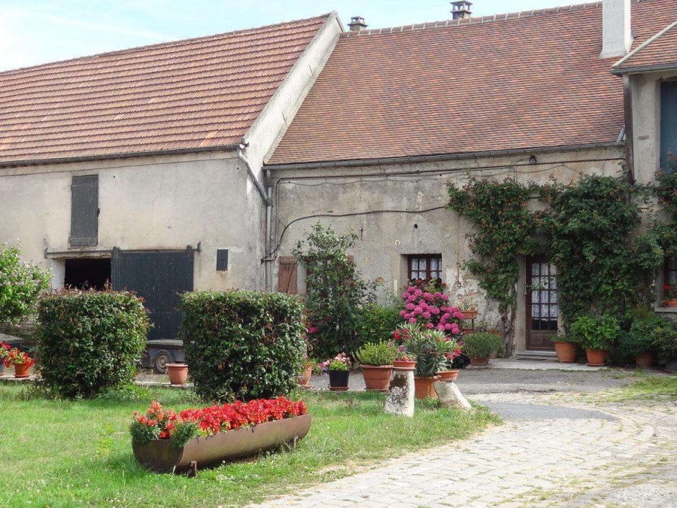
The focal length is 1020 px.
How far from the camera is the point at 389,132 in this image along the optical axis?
21858 millimetres

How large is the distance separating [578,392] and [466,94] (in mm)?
8896

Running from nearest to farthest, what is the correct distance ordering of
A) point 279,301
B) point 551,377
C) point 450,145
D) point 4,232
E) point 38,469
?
point 38,469 < point 279,301 < point 551,377 < point 450,145 < point 4,232

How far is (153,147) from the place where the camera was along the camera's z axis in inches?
881

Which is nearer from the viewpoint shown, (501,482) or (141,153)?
(501,482)

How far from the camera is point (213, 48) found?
25099 mm

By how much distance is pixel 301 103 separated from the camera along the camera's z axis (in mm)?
24046

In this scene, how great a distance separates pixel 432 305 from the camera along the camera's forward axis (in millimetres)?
20262

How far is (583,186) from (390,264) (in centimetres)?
427

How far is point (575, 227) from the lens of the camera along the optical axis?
1896 centimetres

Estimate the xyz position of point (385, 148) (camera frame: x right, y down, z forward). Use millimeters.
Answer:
(978, -2196, 21275)

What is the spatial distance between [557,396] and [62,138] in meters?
14.0

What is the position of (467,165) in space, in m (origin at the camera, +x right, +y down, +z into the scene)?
(2.58, -1.77, 20.53)

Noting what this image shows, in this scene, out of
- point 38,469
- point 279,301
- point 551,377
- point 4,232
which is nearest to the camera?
point 38,469

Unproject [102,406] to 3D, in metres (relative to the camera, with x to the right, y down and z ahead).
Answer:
(-3.05, 1.97, 13.04)

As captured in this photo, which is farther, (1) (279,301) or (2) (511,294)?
(2) (511,294)

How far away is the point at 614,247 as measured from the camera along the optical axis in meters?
19.0

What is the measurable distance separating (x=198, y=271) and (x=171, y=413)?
44.8ft

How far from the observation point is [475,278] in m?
20.5

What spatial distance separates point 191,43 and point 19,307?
12.5m

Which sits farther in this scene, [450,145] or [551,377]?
[450,145]

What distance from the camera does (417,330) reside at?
1372cm

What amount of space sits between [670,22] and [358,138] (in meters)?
7.10
